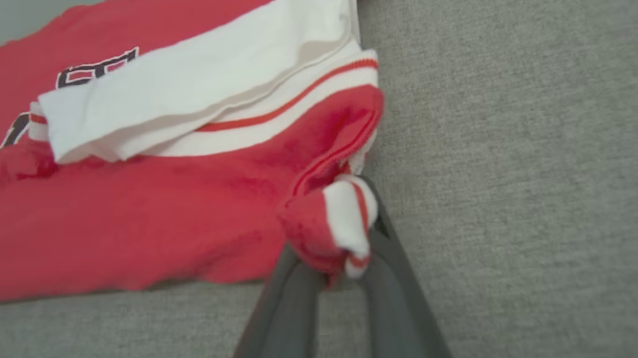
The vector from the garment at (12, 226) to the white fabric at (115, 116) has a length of 72 mm.
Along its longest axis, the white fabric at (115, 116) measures 125 mm.
